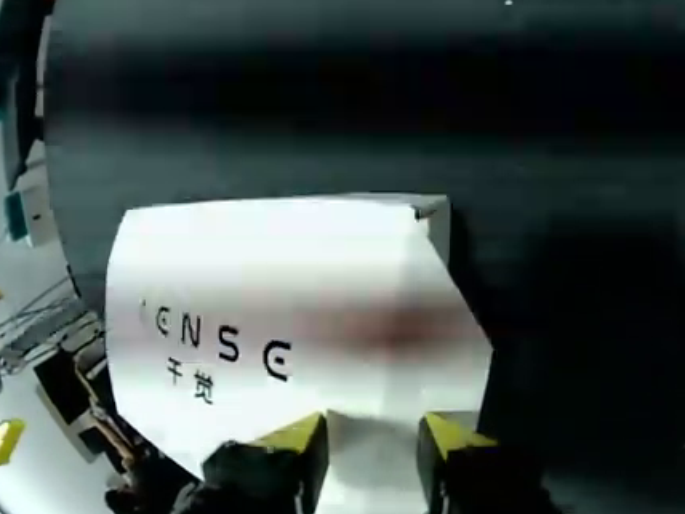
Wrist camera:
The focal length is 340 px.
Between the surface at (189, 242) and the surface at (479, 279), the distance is 14.7 cm.
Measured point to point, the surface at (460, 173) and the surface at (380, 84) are 5.2 cm apart.
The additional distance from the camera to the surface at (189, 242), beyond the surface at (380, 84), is 3.8 cm.
